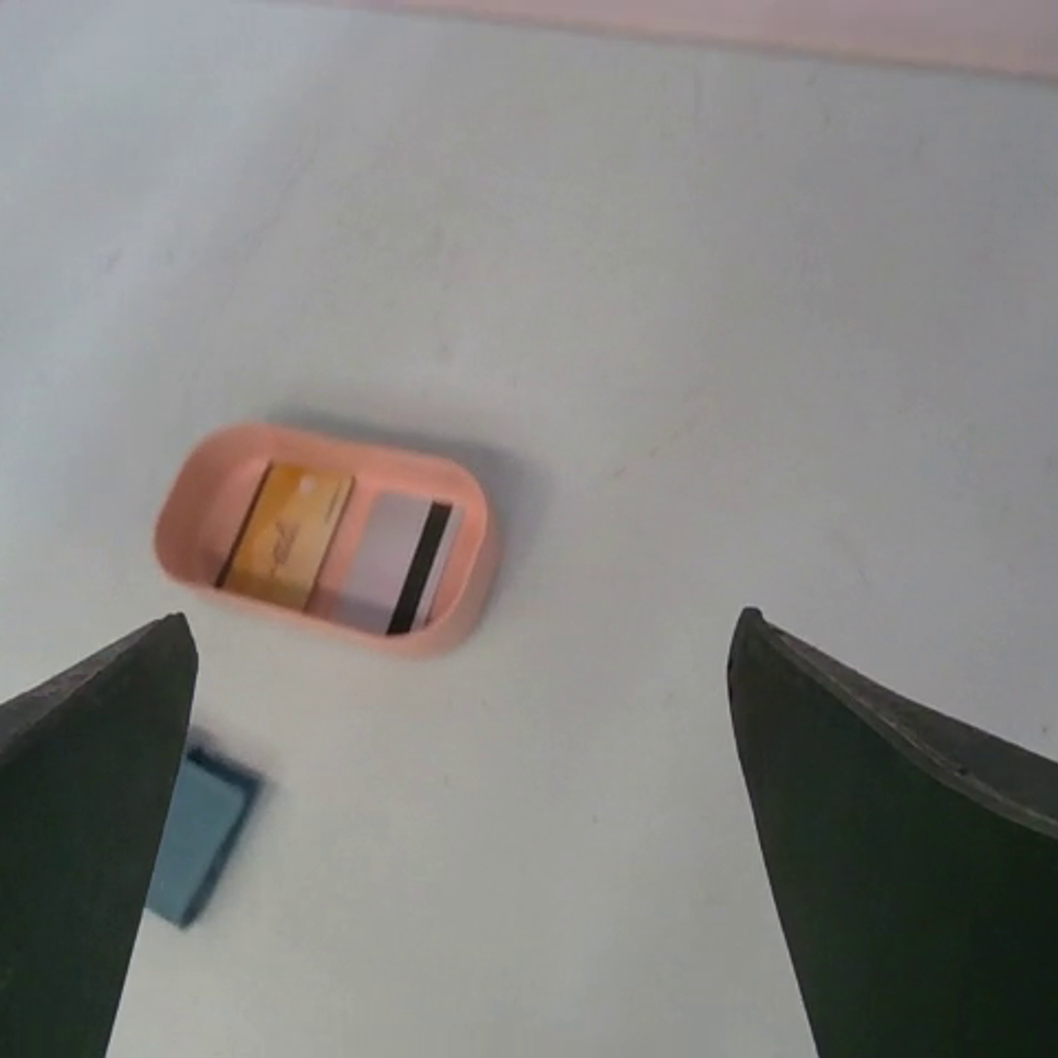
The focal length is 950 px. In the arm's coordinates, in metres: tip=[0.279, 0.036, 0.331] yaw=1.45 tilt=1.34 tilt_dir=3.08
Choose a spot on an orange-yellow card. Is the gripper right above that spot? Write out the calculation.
Orange-yellow card: pixel (283, 545)
Spot straight below the gripper: (646, 854)
Error right in the image ≈ -0.189 m
Error up in the image ≈ 0.172 m
Image right, in the arm's axes = (cos(yaw), sin(yaw)) = (cos(1.45), sin(1.45)) = (0.121, 0.993)
Image up, in the arm's axes = (-sin(yaw), cos(yaw)) = (-0.993, 0.121)
Move = error right × image right + error up × image up = -0.189 × (0.121, 0.993) + 0.172 × (-0.993, 0.121) = (-0.194, -0.167) m
Goal = tip + move = (0.279, 0.036) + (-0.194, -0.167) = (0.085, -0.131) m
Distance to move = √((-0.194)² + (-0.167)²) = 0.256 m
Lined up (within 0.02 m)? 0.256 ≥ 0.02, so no
